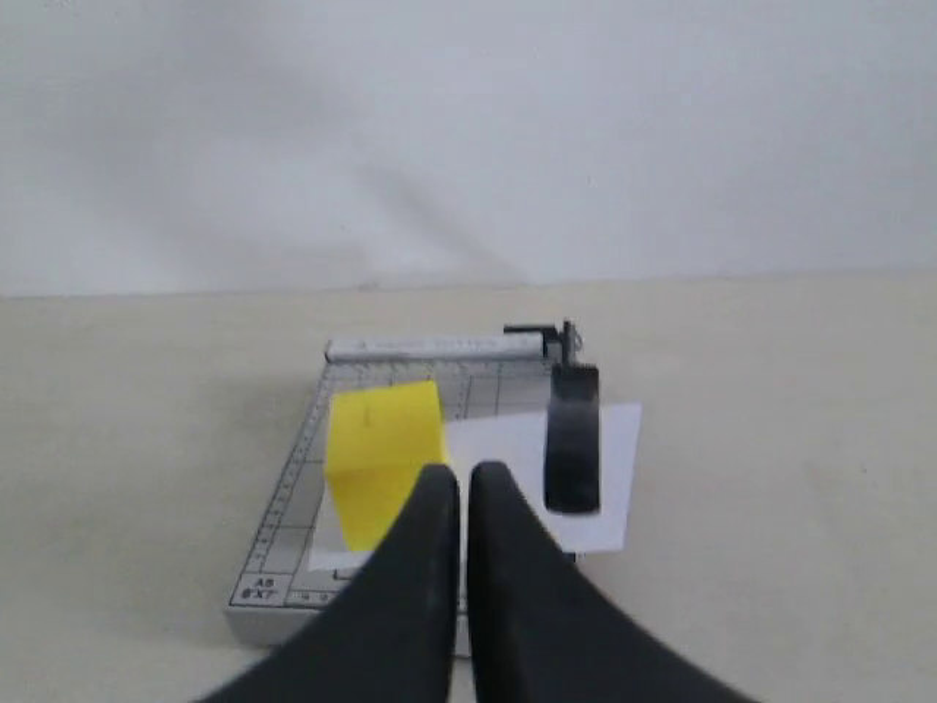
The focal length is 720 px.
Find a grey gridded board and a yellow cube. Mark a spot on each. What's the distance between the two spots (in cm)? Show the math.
Grey gridded board: pixel (278, 593), depth ~ 37.6 cm
Yellow cube: pixel (385, 431), depth ~ 37.9 cm
Difference in the image plane ~ 10.0 cm
Depth difference = 37.9 - 37.6 = 0.3 cm
Total distance = sqrt(difference in the image plane**2 + depth difference**2) = sqrt(10.0**2 + 0.3**2) = 10.0 cm
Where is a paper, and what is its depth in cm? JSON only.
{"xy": [502, 438], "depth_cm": 44.8}
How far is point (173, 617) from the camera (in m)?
0.416
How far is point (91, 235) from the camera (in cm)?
69.4
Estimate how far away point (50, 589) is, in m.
0.442
